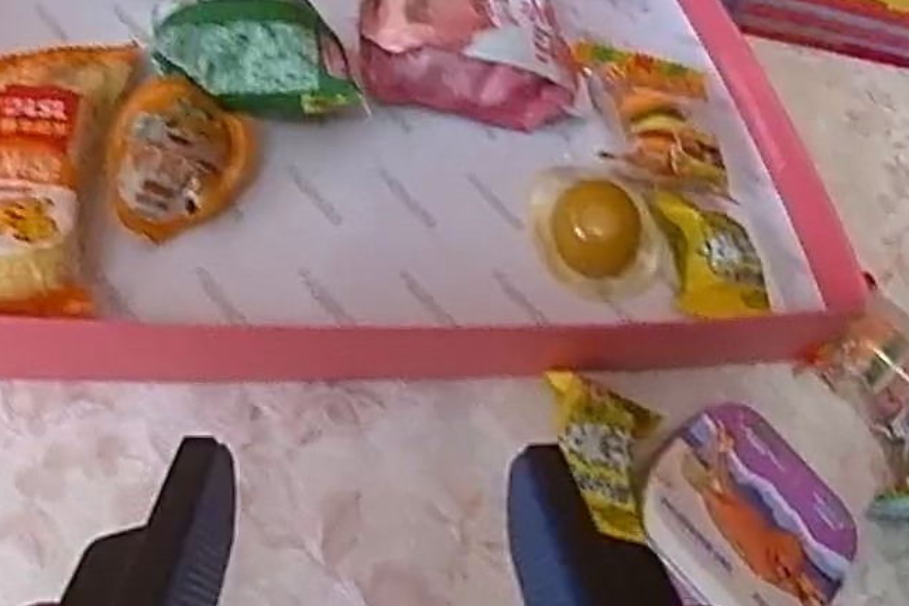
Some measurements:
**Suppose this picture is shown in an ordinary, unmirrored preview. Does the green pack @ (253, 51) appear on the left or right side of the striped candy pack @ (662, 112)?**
left

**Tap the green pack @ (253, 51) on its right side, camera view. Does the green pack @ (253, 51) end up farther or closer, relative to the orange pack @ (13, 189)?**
closer

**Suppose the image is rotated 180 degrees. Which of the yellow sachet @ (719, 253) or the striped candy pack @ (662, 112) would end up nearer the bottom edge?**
the striped candy pack

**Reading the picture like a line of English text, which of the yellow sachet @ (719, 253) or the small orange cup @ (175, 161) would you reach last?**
the yellow sachet

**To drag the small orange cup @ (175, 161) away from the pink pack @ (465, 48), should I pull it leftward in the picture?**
yes

